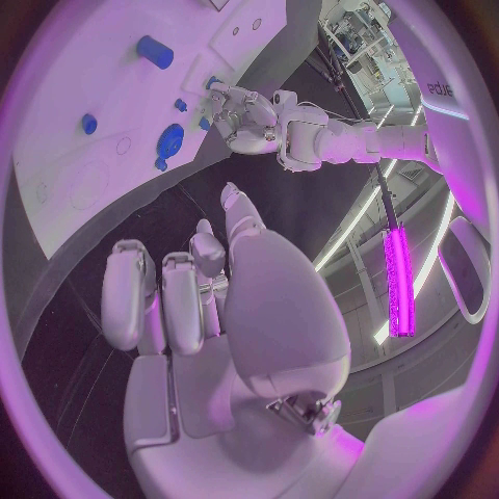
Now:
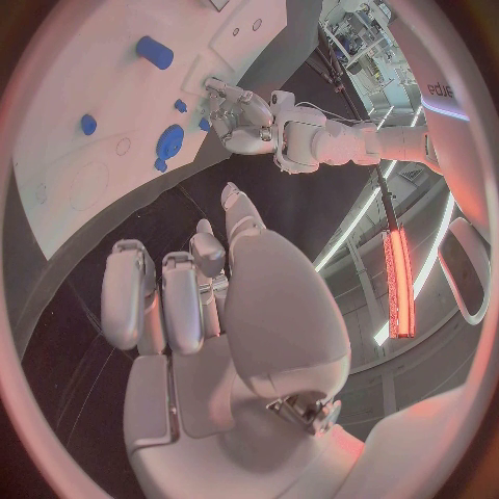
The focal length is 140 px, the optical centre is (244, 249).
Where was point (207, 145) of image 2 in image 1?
[207, 144]
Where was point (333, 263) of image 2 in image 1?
[333, 262]
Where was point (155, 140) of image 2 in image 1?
[155, 140]
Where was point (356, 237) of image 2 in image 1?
[356, 236]
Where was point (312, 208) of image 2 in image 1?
[312, 207]
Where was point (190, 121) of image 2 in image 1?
[190, 120]
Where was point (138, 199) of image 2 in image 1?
[139, 198]
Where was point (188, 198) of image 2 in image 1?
[188, 197]
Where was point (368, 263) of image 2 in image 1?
[368, 262]
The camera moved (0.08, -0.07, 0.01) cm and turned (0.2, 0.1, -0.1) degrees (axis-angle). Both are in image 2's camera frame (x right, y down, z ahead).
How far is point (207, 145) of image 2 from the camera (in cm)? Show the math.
In image 1: (207, 144)
Lens distortion: too large to triangulate
Depth ≈ 39.5 cm
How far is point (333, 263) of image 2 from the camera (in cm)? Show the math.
In image 1: (333, 262)
Lens distortion: too large to triangulate
Depth ≈ 277.9 cm
